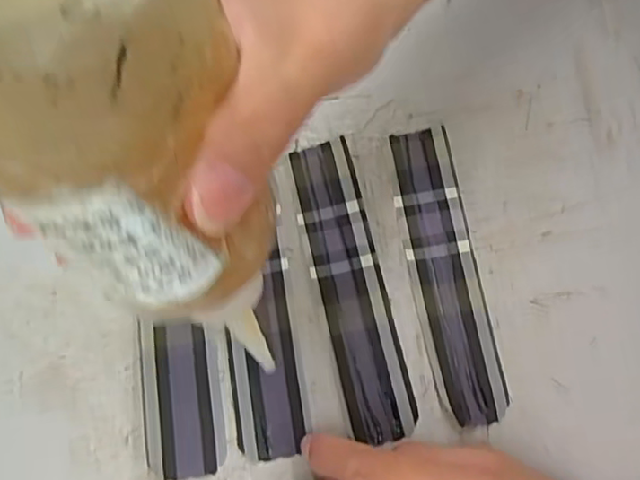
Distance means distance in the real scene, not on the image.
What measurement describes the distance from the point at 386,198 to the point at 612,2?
0.540 ft

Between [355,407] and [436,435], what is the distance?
0.037 m

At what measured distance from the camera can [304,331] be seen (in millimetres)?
268

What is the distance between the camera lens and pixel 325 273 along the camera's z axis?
0.277 metres

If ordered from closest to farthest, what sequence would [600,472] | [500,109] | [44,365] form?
[600,472]
[44,365]
[500,109]

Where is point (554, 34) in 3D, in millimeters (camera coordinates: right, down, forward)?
(122, -106, 308)

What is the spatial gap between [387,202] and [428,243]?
2.8 cm

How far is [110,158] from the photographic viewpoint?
0.127m

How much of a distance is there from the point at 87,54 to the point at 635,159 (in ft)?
0.850

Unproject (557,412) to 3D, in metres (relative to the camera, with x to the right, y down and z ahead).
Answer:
(0.102, 0.074, 0.245)

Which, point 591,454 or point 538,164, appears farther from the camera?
point 538,164

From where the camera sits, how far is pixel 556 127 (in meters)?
0.293

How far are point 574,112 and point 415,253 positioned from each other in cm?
11.0

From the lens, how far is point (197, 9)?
5.04 inches

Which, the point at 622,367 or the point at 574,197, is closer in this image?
the point at 622,367

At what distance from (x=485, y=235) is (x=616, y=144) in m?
0.083

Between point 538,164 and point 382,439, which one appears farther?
point 538,164

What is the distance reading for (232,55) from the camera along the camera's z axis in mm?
161

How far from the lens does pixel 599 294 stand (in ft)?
0.857

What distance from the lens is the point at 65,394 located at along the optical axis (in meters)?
0.265

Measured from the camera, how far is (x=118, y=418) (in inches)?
10.26

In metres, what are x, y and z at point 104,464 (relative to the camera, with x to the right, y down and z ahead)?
(-0.089, 0.094, 0.255)

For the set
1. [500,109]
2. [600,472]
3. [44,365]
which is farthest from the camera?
[500,109]
